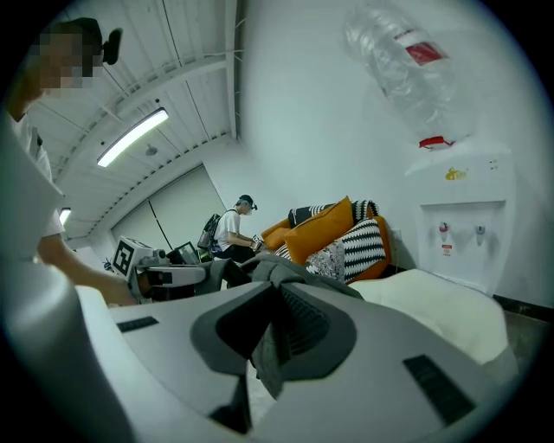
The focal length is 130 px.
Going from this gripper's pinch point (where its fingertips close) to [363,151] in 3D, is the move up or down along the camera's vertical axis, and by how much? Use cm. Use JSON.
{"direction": "up", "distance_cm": 45.1}

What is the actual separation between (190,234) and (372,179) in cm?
362.0

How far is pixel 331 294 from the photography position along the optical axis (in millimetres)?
83

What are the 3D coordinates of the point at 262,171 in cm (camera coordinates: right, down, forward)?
(-28.0, -94.0, 261.8)

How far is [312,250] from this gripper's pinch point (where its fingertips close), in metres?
0.653

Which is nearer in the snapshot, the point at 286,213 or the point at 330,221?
the point at 330,221

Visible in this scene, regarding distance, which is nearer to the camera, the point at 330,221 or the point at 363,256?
the point at 363,256

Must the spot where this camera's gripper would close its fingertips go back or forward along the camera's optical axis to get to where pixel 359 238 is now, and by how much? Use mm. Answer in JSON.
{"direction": "forward", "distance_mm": 540}

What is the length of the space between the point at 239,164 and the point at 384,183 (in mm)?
3054

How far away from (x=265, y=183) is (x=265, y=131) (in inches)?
51.78

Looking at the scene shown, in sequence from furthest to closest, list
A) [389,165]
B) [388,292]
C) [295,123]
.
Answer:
1. [295,123]
2. [389,165]
3. [388,292]

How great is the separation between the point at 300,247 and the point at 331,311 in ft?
2.161

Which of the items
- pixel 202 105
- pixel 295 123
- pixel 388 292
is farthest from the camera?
pixel 202 105

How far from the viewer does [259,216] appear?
10.153 ft

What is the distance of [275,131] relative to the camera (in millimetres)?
1454

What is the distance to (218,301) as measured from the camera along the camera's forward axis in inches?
2.75

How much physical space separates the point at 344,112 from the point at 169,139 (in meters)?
3.018

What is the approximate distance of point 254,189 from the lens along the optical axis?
3.068 meters

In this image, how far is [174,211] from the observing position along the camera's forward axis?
283.0 centimetres

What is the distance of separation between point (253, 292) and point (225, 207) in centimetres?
314.1

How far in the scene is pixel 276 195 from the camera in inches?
101.71

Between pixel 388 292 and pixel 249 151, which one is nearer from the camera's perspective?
pixel 388 292

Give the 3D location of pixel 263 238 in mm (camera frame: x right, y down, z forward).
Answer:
(-215, 372, 2194)

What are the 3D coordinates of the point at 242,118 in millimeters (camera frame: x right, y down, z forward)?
(-640, -1881, 2111)

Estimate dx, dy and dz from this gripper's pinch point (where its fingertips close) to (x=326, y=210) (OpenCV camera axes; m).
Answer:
(0.341, -0.093, 0.715)

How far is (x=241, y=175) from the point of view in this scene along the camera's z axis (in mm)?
3029

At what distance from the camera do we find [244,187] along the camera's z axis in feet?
9.965
